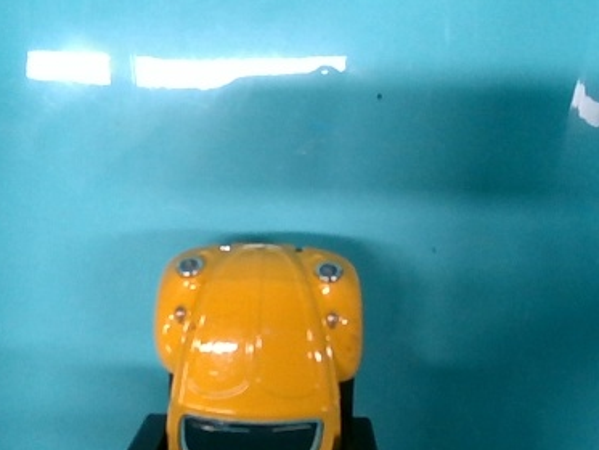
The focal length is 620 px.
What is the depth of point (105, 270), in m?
0.182
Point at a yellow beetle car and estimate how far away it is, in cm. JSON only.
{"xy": [256, 320], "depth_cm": 13.5}
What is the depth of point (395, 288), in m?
0.179
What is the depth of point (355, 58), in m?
0.165
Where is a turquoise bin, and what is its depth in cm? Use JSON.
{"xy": [500, 74], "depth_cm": 16.4}
